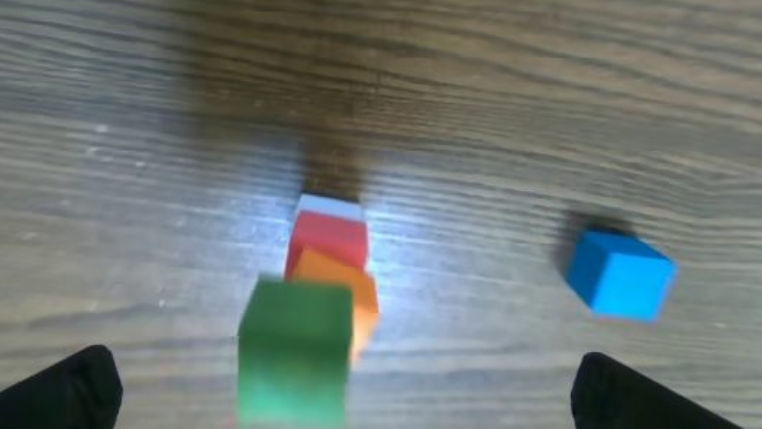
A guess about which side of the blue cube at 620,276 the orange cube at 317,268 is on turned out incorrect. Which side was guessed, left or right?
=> right
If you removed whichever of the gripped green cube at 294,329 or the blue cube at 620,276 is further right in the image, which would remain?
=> the gripped green cube
